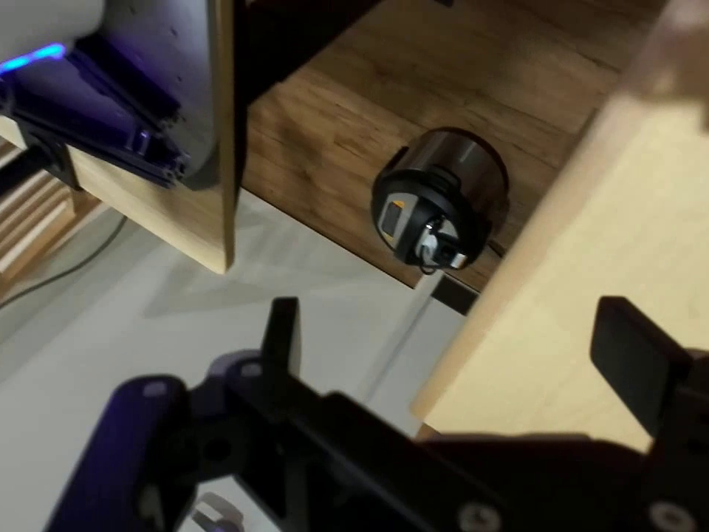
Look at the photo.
### What's the z-distance of the point at 214,315 from the camera?
(A) 1679 millimeters
(B) 3222 millimeters
(A)

### How far from the camera would you say the point at 26,440 is?
(A) 1414 millimeters
(B) 796 millimeters
(C) 2513 millimeters
(A)

### Between the point at 154,391 and the point at 546,222, which is at greater depth?
(A) the point at 154,391
(B) the point at 546,222
(B)

